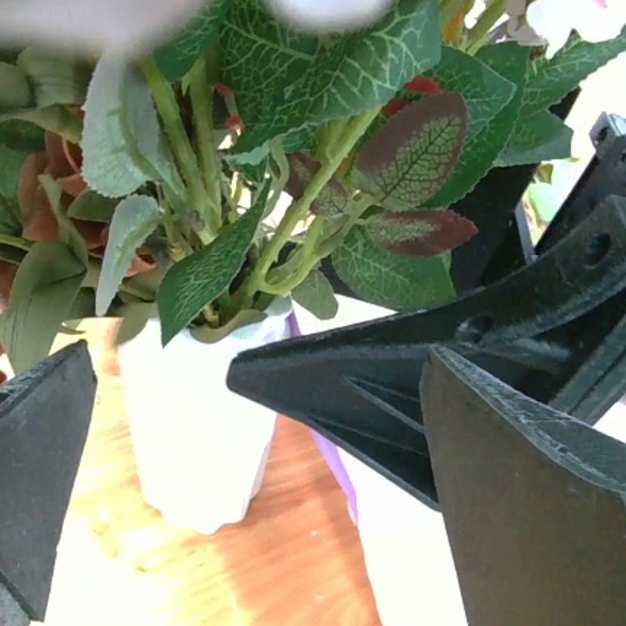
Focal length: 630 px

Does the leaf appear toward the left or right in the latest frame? right
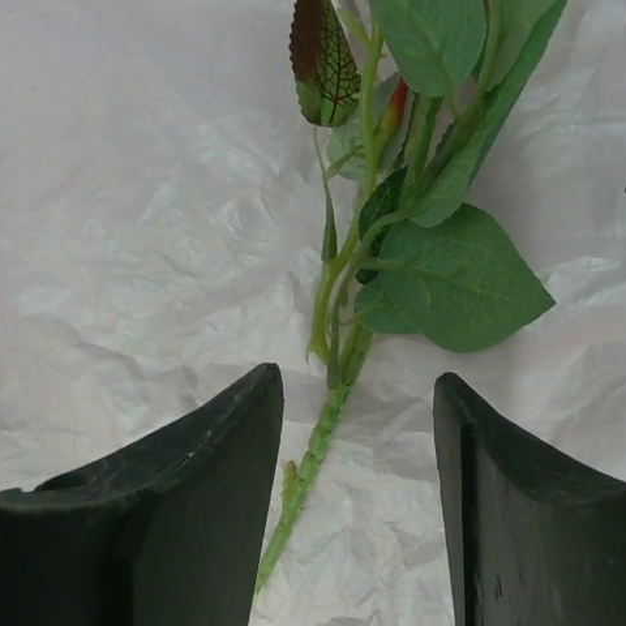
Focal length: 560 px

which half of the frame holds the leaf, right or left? right
